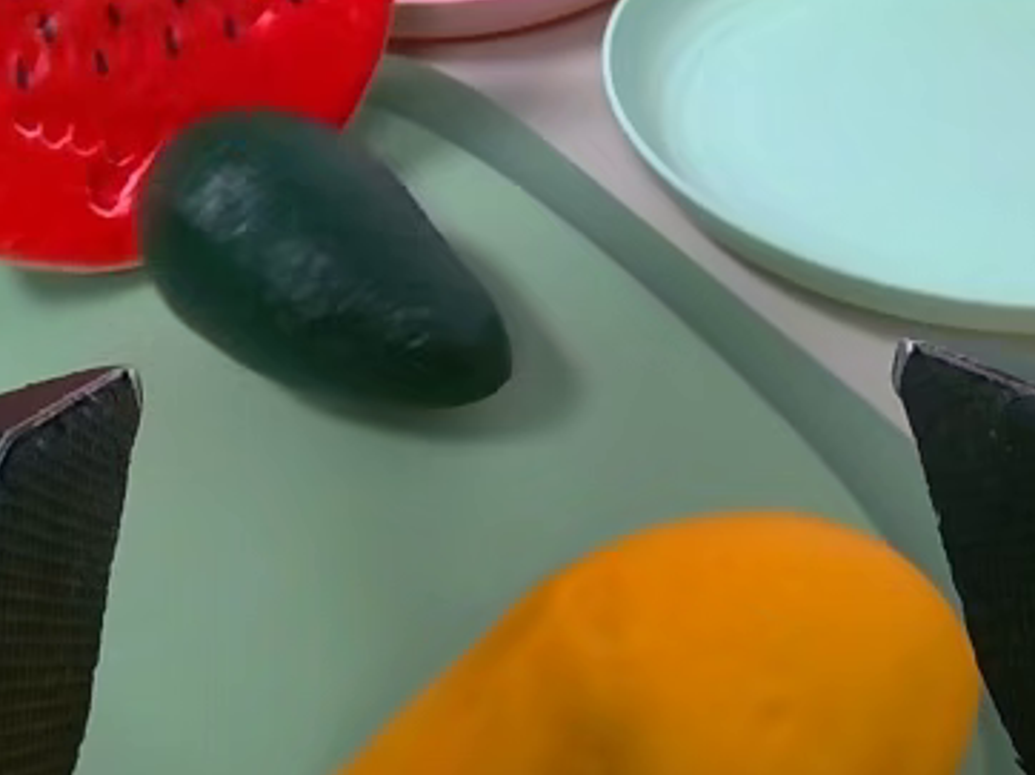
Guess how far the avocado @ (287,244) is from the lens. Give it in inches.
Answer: about 9.1 in
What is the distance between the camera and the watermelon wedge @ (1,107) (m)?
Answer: about 0.270 m
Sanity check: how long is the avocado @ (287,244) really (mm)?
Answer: about 85 mm
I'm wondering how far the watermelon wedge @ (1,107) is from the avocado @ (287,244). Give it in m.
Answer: about 0.089 m
